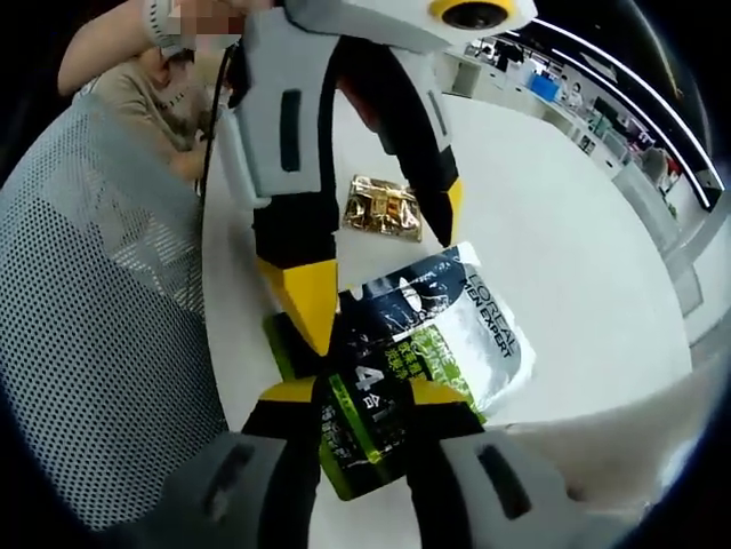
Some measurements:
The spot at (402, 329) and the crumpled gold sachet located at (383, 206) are 106 millimeters apart.
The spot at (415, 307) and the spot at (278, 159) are 120 millimeters apart.
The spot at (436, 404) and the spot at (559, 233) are 270 millimeters apart.
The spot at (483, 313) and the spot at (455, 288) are 28 millimeters apart.
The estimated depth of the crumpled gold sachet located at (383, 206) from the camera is 196 millimeters.
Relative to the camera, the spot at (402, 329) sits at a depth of 140 millimeters.
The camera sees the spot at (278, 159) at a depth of 56 millimeters.
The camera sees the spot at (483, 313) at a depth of 151 millimeters.
